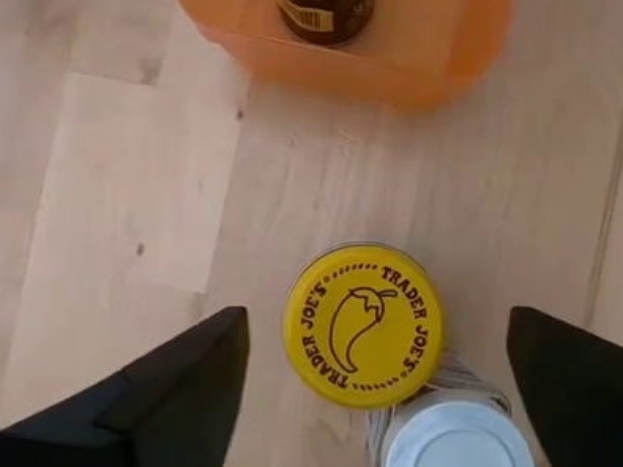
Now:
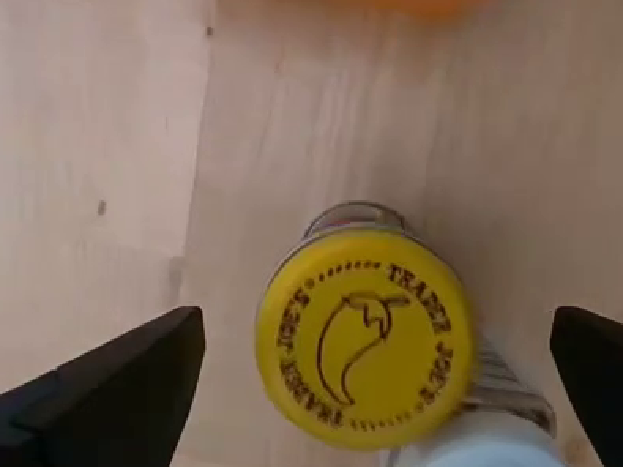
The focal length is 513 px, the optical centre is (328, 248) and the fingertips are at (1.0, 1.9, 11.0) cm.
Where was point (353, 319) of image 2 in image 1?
[356, 306]
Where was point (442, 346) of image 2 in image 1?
[420, 328]
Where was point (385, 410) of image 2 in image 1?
[379, 376]
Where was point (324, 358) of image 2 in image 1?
[334, 335]
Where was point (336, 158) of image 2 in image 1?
[338, 212]
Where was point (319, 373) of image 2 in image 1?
[330, 346]
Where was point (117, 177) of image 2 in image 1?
[155, 225]
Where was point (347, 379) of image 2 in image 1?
[351, 352]
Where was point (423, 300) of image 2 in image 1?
[407, 293]
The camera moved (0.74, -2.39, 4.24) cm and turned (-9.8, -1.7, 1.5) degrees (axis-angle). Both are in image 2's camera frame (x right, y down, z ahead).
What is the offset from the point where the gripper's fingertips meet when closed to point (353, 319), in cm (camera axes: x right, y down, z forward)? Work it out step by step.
Match in image 1: (356, 306)
Lens distortion: small
Without the rotation = (356, 306) rotated by (9.8, 1.7, -1.5) degrees = (372, 217)
Disparity in y = 217 − 319 = -102 px
Pixels from centre = 217 − 248 = -31 px
Depth = (focal length × move down − pixels from centre × move ahead) ÷ disparity = (513 × (-2.39) − (-31) × 4.24) ÷ (-102) = (-1226.07 − (-131.44)) ÷ (-102) = -1094.63 ÷ (-102) = 10.7 cm
Right of the camera = (x − centre x) × depth ÷ focal length = (353 − 328) × 10.7 ÷ 513 = 0.5 cm
Down from the camera = (y − centre y) × depth ÷ focal length = (319 − 248) × 10.7 ÷ 513 = 1.5 cm
Offset = (right, down, depth) − fingertips = (0.5, 1.5, 10.7) − (1.0, 1.9, 11.0) = (-0.5, -0.4, -0.3) cm
Between the fingers? yes
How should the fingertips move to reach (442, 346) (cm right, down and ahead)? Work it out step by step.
Match in image 1: (420, 328)
Lens distortion: small
Without the rotation = (420, 328) rotated by (9.8, 1.7, -1.5) degrees = (436, 237)
Disparity in y = 237 − 346 = -109 px
Pixels from centre = 237 − 248 = -11 px
Depth = (focal length × move down − pixels from centre × move ahead) ÷ disparity = (513 × (-2.39) − (-11) × 4.24) ÷ (-109) = (-1226.07 − (-46.64)) ÷ (-109) = -1179.43 ÷ (-109) = 10.8 cm
Right of the camera = (x − centre x) × depth ÷ focal length = (442 − 328) × 10.8 ÷ 513 = 2.4 cm
Down from the camera = (y − centre y) × depth ÷ focal length = (346 − 248) × 10.8 ÷ 513 = 2.1 cm
Offset = (right, down, depth) − fingertips = (2.4, 2.1, 10.8) − (1.0, 1.9, 11.0) = (1.4, 0.2, -0.2) cm
Between the fingers? yes
